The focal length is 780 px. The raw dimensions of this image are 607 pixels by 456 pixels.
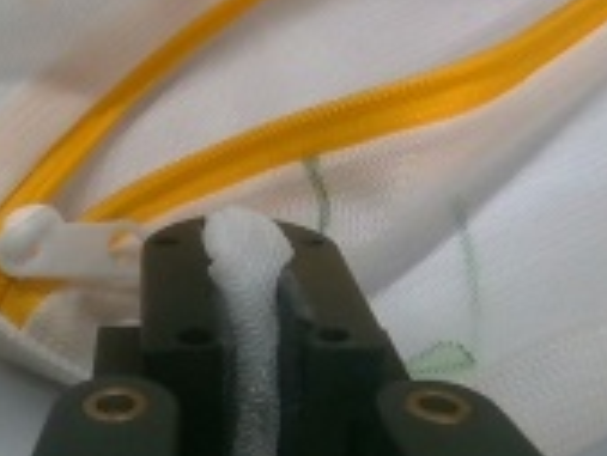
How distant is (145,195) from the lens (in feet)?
0.365

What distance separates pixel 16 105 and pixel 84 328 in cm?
3.7

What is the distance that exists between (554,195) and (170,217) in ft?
0.187

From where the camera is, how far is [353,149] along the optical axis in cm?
12.2

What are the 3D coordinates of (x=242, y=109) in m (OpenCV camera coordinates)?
(-0.010, -0.018, 0.124)

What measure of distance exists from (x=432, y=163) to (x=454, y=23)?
0.101 feet

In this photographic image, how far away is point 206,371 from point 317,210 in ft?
0.141

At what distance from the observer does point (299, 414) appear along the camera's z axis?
0.264ft

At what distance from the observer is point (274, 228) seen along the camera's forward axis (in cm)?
10.3

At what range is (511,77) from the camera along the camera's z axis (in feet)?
0.442

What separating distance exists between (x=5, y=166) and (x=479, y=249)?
0.226 feet

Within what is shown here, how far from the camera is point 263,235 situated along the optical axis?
0.101m

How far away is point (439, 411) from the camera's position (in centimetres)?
7.6

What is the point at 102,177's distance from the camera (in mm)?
113

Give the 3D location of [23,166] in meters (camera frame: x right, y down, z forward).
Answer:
(-0.040, -0.009, 0.109)

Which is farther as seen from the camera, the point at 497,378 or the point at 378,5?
the point at 378,5

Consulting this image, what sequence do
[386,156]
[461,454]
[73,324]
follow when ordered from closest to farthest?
[461,454]
[73,324]
[386,156]

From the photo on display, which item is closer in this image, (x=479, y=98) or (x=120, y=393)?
(x=120, y=393)

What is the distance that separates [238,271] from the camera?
0.096m

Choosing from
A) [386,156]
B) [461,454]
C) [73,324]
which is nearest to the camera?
[461,454]

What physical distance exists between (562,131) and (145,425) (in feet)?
0.288

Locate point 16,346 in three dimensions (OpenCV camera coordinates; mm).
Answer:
(-37, 15, 96)
